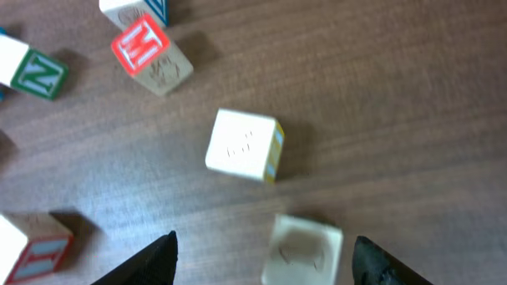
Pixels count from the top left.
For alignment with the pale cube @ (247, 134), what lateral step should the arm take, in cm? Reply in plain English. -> To line the gripper up with the pale cube @ (247, 134), it needs to move 0.9cm left.
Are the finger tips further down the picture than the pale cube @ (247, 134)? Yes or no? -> Yes.
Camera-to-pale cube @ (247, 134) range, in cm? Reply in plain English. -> The image puts the pale cube @ (247, 134) at a depth of 13.4cm.
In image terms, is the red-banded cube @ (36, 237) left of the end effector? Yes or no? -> Yes.
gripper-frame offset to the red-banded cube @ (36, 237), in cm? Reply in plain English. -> Measured from the fingertips in the gripper's frame, the red-banded cube @ (36, 237) lies 13.0cm left, 3.7cm down and 4.5cm forward.
